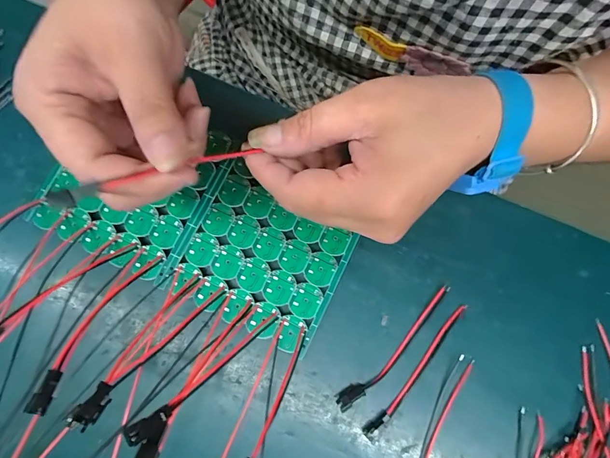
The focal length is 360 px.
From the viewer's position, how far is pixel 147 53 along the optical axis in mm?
153

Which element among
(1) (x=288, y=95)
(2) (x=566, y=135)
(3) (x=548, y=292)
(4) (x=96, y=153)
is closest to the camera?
(4) (x=96, y=153)

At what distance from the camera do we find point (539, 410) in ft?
0.74

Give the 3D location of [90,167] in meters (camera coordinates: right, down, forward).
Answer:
(-0.090, -0.025, 0.151)

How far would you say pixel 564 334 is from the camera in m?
0.24

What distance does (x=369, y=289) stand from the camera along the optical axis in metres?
0.24

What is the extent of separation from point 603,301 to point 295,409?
0.21 m

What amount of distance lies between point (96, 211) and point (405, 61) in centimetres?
22.2

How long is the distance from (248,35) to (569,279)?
1.101 ft

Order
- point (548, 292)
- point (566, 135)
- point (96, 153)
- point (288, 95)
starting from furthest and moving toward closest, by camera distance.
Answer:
1. point (288, 95)
2. point (548, 292)
3. point (566, 135)
4. point (96, 153)

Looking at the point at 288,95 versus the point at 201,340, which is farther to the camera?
the point at 288,95

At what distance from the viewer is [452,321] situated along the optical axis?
0.23m

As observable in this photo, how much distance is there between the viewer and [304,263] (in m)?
0.23

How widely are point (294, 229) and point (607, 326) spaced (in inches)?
8.35

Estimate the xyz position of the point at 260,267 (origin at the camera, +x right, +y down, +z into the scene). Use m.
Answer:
(-0.029, 0.025, 0.231)

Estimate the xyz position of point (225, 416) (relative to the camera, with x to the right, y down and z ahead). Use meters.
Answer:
(-0.049, 0.115, 0.223)

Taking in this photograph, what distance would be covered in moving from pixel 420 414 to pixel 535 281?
0.12m

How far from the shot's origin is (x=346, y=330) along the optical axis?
0.771 feet

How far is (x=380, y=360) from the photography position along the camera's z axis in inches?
9.09

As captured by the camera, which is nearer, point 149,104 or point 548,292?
point 149,104

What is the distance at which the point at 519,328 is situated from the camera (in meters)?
0.24

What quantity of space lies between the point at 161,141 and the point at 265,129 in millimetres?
52

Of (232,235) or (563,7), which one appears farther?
(232,235)
